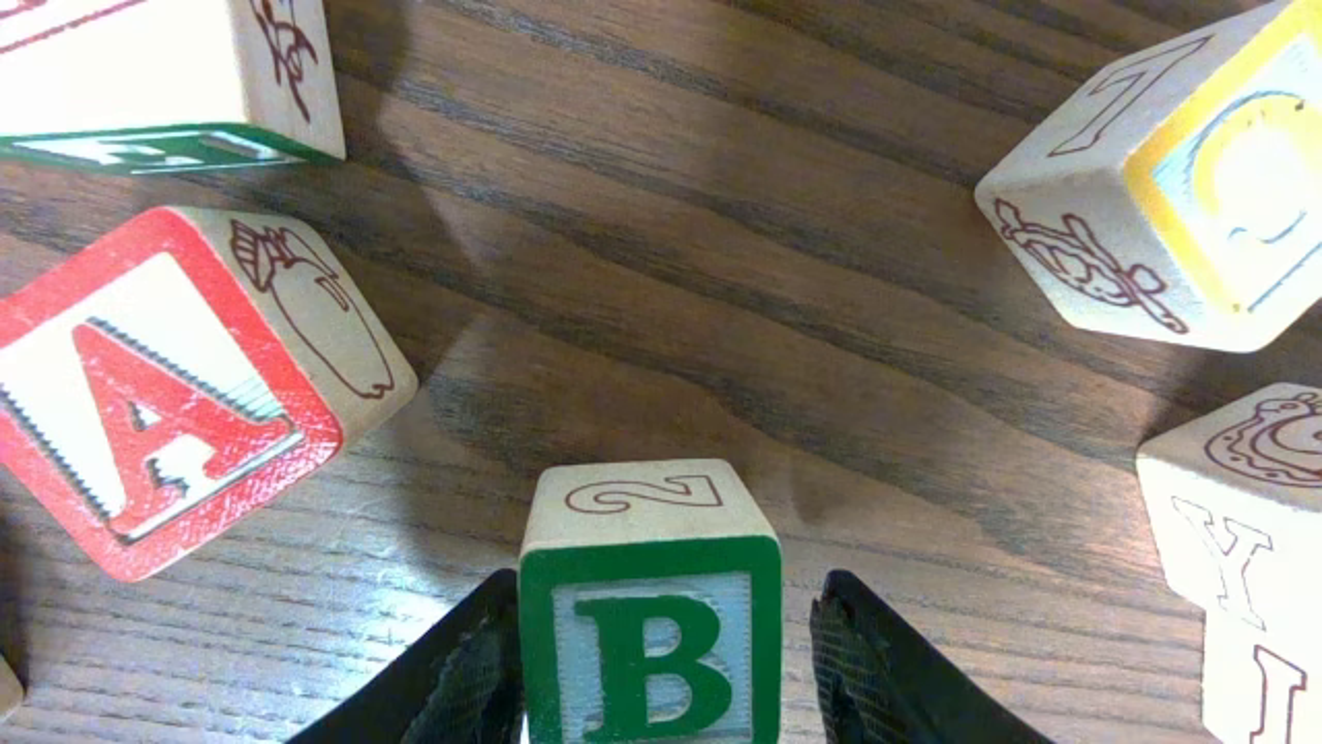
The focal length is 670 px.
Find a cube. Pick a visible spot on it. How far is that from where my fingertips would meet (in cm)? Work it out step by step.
Where the fingertips would meet: at (658, 610), depth ≈ 9.5 cm
Cube: at (155, 404), depth ≈ 6.6 cm
Forward = object depth - fingertip depth = 6.6 - 9.5 = -2.9 cm
Right of the fingertips ≈ -5.0 cm
Down from the fingertips ≈ -3.1 cm
Distance = √(forward² + right² + down²) = √((-2.9)² + (-5.0)² + (-3.1)²) = 6.6 cm
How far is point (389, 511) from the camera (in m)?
0.101
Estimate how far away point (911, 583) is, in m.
0.113
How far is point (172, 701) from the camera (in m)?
0.103
